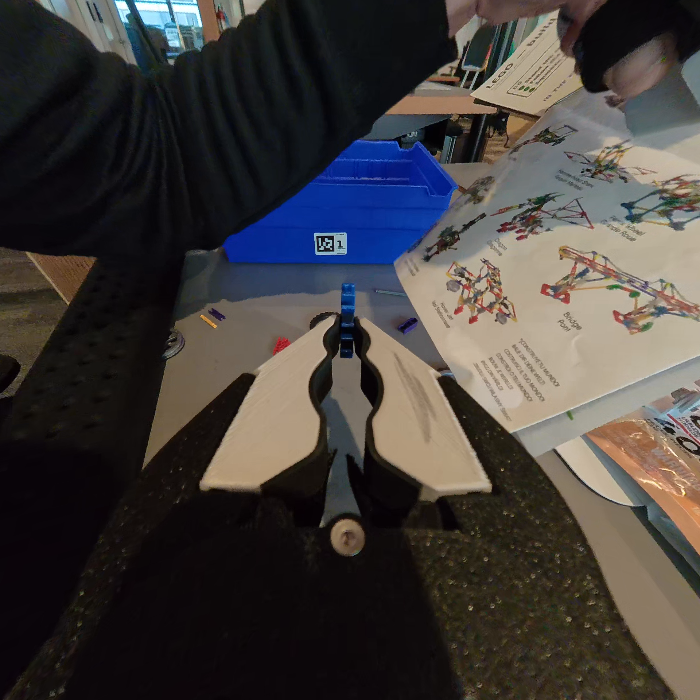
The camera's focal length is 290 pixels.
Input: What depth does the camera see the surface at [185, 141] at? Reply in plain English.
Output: Approximately 20.0 centimeters.
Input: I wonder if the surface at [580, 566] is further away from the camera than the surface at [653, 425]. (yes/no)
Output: no
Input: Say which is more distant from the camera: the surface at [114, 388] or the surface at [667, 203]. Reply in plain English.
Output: The surface at [114, 388] is more distant.
